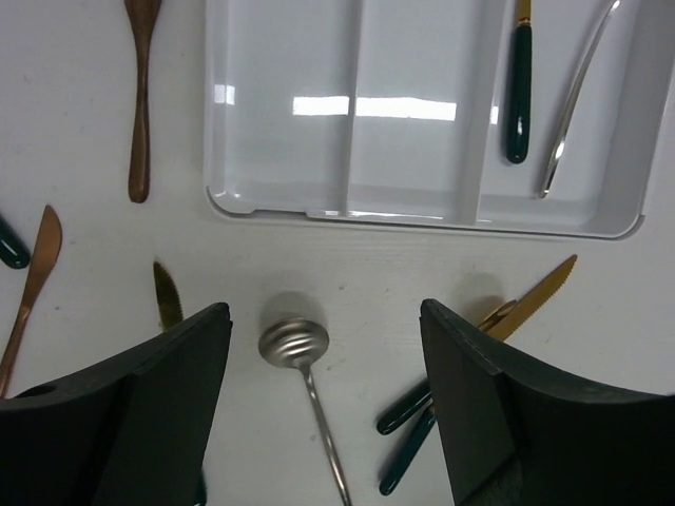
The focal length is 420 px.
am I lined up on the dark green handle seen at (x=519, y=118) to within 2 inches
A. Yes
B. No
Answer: B
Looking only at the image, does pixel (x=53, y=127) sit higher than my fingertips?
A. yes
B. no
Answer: A
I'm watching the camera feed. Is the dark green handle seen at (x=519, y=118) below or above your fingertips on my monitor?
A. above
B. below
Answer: A
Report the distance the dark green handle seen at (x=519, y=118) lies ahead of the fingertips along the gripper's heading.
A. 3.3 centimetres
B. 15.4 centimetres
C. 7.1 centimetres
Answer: B
